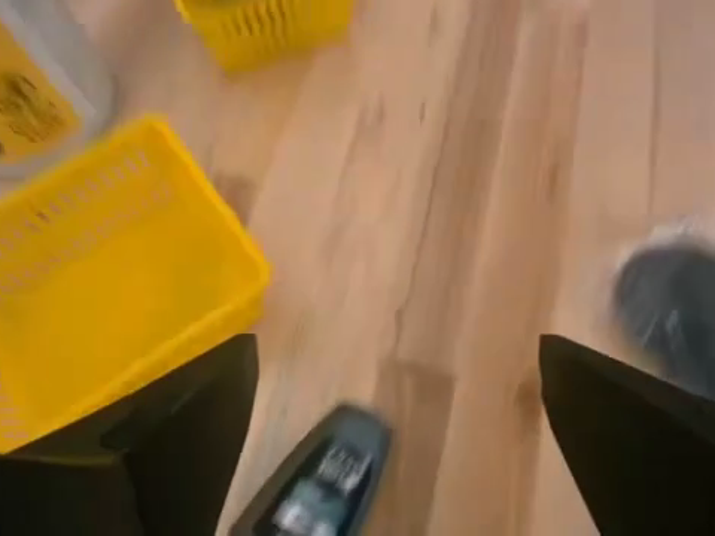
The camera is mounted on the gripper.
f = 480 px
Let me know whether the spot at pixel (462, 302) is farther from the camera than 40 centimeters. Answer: No.
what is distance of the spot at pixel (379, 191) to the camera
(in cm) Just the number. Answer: 28.2
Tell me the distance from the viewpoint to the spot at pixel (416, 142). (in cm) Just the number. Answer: 29.4
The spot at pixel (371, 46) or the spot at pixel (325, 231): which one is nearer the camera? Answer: spot at pixel (325, 231)
